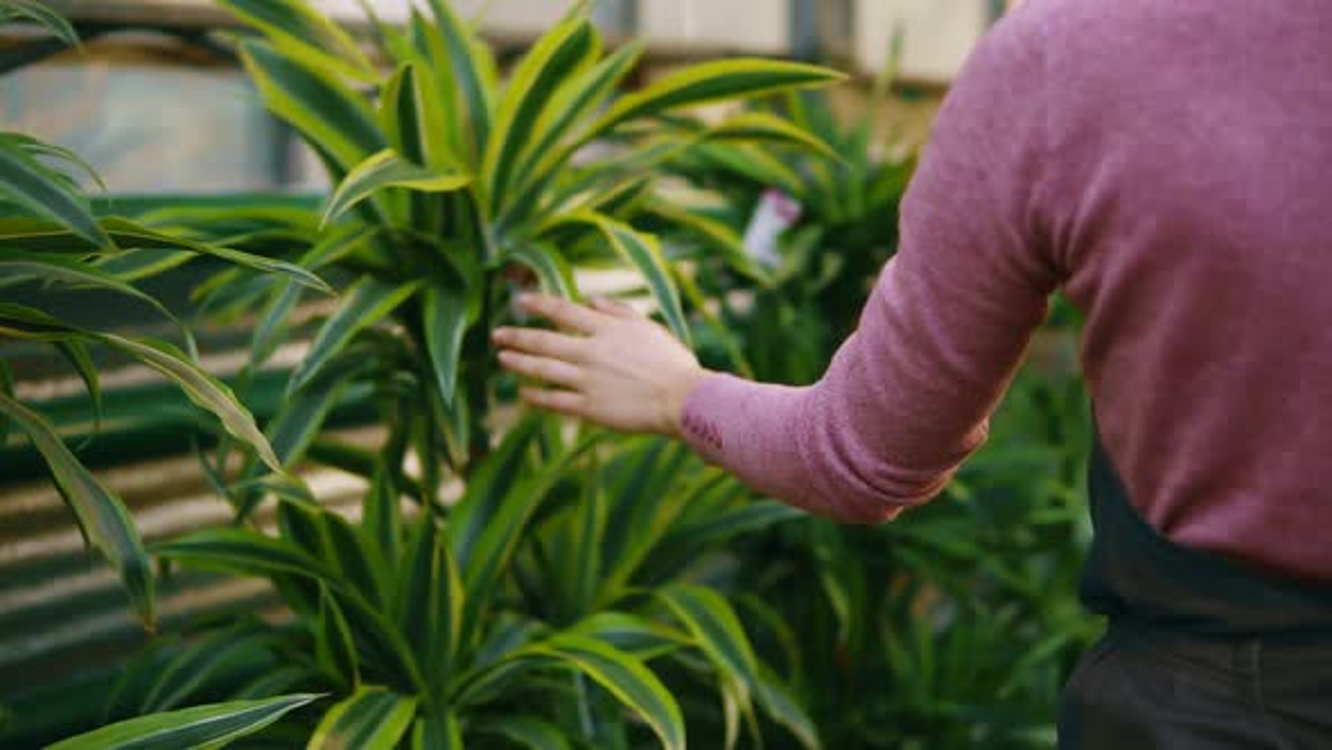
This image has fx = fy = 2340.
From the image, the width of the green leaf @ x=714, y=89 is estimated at 0.03 metres.
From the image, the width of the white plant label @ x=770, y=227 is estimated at 0.04 metres.
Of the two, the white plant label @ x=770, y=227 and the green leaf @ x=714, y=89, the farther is the white plant label.
